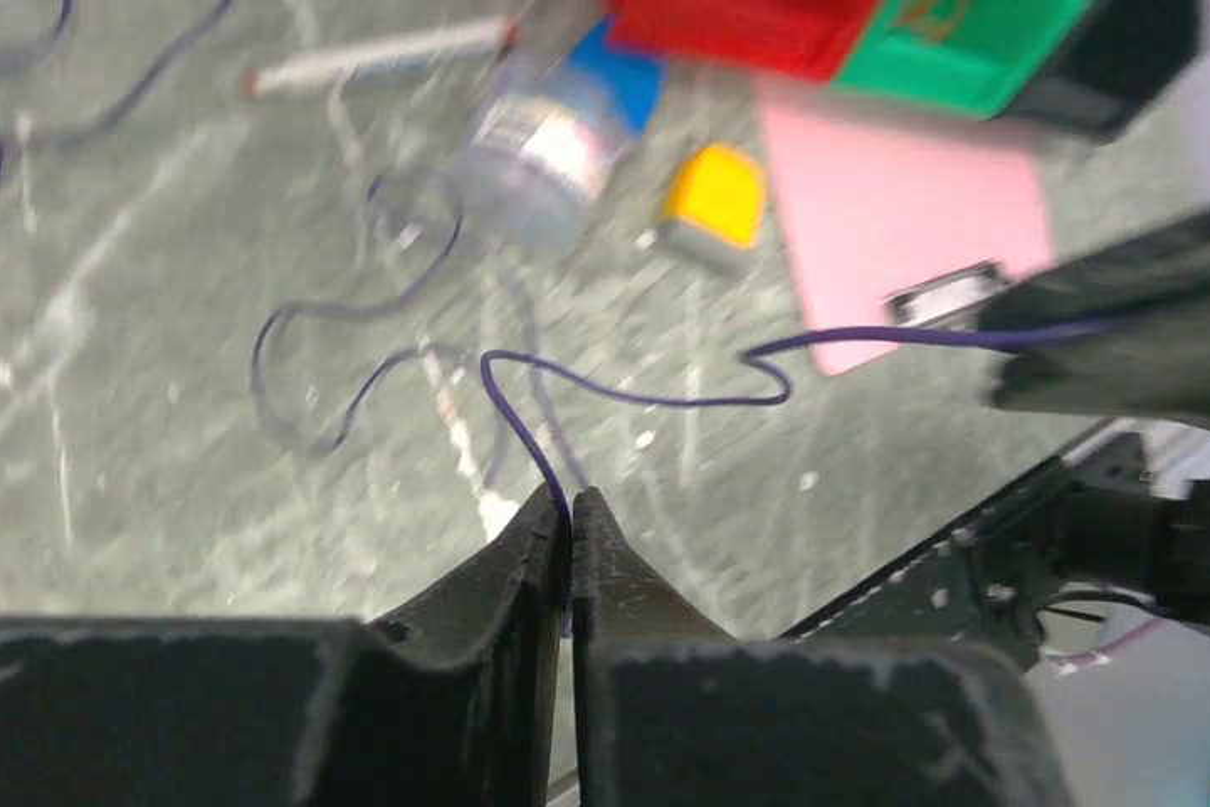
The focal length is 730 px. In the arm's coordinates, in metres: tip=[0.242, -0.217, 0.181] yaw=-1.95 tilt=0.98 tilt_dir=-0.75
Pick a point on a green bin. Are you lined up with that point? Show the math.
Green bin: at (960, 74)
Spot straight below the gripper: (395, 447)
Error right in the image ≈ 0.275 m
Error up in the image ≈ 0.191 m
Image right, in the arm's axes = (cos(yaw), sin(yaw)) = (cos(-1.95), sin(-1.95)) = (-0.370, -0.929)
Image up, in the arm's axes = (-sin(yaw), cos(yaw)) = (0.929, -0.370)
Move = error right × image right + error up × image up = 0.275 × (-0.370, -0.929) + 0.191 × (0.929, -0.370) = (0.076, -0.326) m
New position = tip + move = (0.242, -0.217) + (0.076, -0.326) = (0.318, -0.543) m
Length of the move = √(0.076² + (-0.326)²) = 0.335 m
Lined up (within 0.02 m)? 0.335 ≥ 0.02, so no
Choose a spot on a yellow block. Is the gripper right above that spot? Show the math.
Yellow block: at (718, 192)
Spot straight below the gripper: (395, 447)
Error right in the image ≈ 0.141 m
Error up in the image ≈ 0.118 m
Image right, in the arm's axes = (cos(yaw), sin(yaw)) = (cos(-1.95), sin(-1.95)) = (-0.370, -0.929)
Image up, in the arm's axes = (-sin(yaw), cos(yaw)) = (0.929, -0.370)
Move = error right × image right + error up × image up = 0.141 × (-0.370, -0.929) + 0.118 × (0.929, -0.370) = (0.057, -0.175) m
New position = tip + move = (0.242, -0.217) + (0.057, -0.175) = (0.299, -0.392) m
Length of the move = √(0.057² + (-0.175)²) = 0.184 m
Lined up (within 0.02 m)? 0.184 ≥ 0.02, so no
